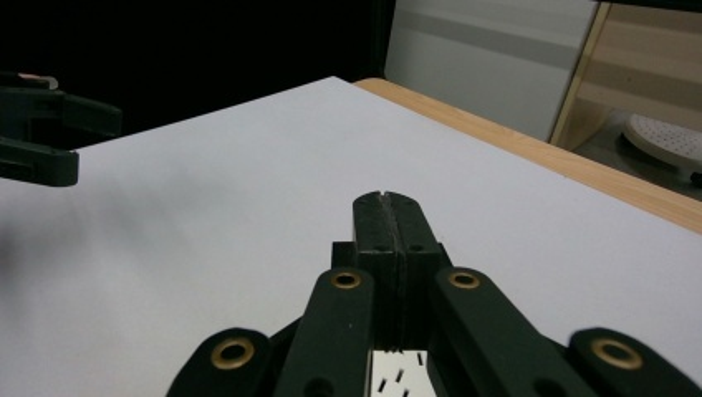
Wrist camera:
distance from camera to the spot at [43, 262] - 29 cm
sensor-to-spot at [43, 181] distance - 22 cm
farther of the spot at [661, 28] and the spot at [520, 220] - the spot at [661, 28]
